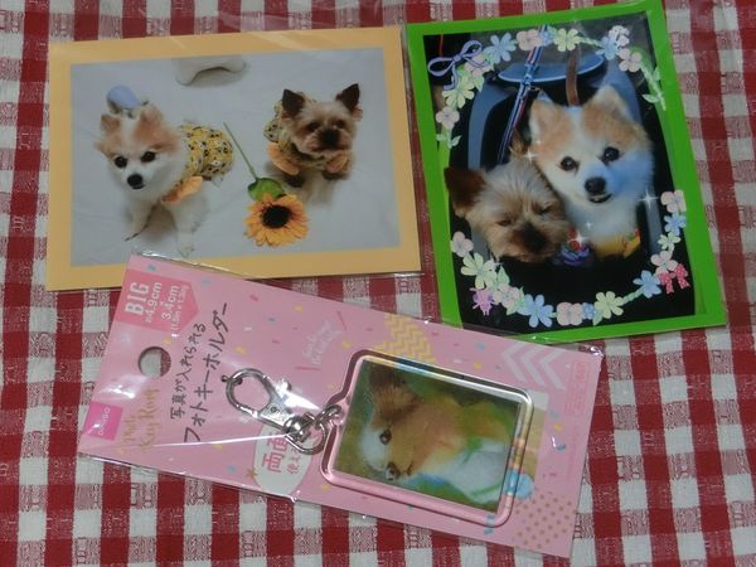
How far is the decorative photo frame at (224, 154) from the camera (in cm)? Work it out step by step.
Opposite edges: (48, 166), (410, 147)
Physical size ~ 11.7 cm
Size in the image = sqrt((410 - 48)**2 + (166 - 147)**2) = 362 px
Focal length ~ 1310 px
Depth = focal length * physical size / size in the image = 1310 * 11.7 / 362 = 42.3 cm
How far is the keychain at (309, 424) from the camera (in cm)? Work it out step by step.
Opposite edges: (104, 351), (585, 457)
Physical size ~ 14.9 cm
Size in the image = sqrt((585 - 104)**2 + (457 - 351)**2) = 493 px
Depth = focal length * physical size / size in the image = 1310 * 14.9 / 493 = 39.6 cm
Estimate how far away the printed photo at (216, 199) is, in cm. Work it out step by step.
Opposite edges: (49, 166), (411, 147)
Physical size ~ 11.7 cm
Size in the image = sqrt((411 - 49)**2 + (166 - 147)**2) = 362 px
Depth = focal length * physical size / size in the image = 1310 * 11.7 / 362 = 42.3 cm
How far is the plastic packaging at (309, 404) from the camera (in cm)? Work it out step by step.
Opposite edges: (104, 352), (586, 457)
Physical size ~ 14.9 cm
Size in the image = sqrt((586 - 104)**2 + (457 - 352)**2) = 493 px
Depth = focal length * physical size / size in the image = 1310 * 14.9 / 493 = 39.6 cm
